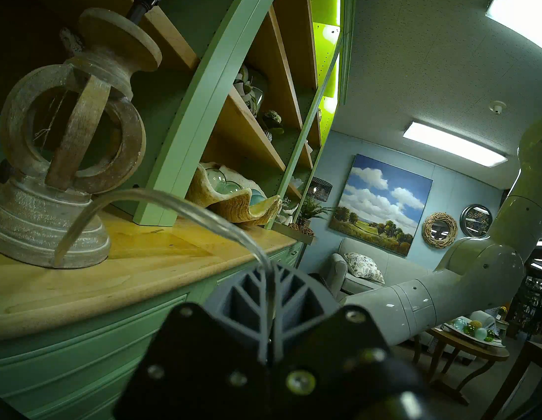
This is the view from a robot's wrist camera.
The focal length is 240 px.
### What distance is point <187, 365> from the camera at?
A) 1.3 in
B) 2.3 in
B) 2.3 in

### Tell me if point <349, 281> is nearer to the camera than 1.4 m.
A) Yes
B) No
B) No

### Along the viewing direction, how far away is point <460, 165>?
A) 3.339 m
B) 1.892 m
A) 3.339 m

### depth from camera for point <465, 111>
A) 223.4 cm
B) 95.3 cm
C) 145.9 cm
A) 223.4 cm

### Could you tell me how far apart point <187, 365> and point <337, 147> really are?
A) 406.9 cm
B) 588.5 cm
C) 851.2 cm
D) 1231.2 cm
A) 406.9 cm

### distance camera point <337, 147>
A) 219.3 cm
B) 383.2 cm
B) 383.2 cm

